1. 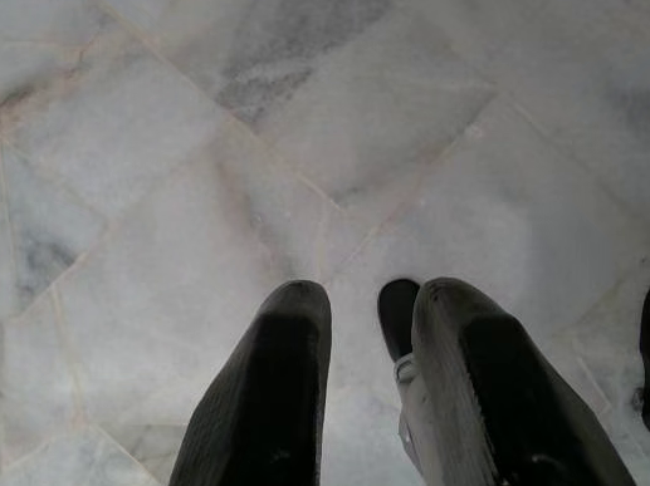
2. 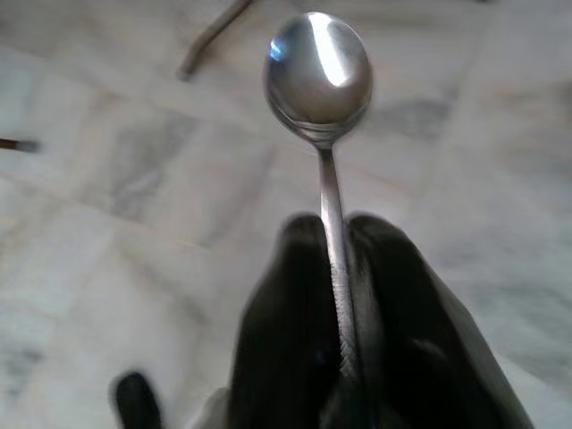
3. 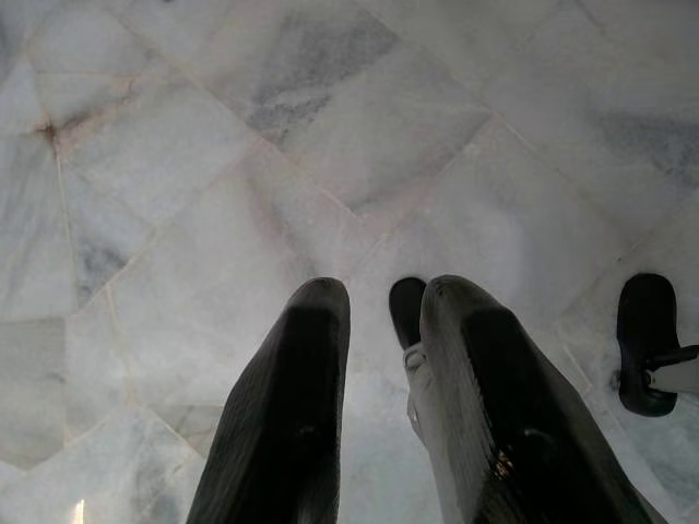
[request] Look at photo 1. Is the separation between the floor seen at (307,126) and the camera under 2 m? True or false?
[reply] true
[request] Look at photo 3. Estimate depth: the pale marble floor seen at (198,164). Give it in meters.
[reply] The depth is 0.714 m.
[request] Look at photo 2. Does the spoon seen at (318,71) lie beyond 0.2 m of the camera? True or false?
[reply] false
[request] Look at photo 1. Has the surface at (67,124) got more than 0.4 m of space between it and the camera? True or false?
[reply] true
